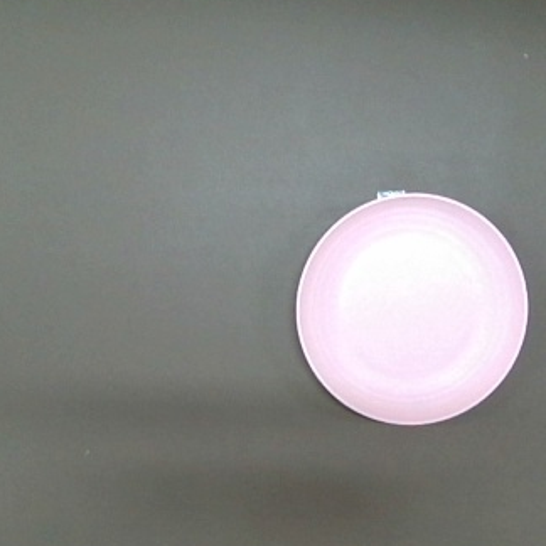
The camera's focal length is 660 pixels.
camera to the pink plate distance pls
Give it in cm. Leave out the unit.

57.3

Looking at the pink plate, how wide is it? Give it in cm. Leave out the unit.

19.6

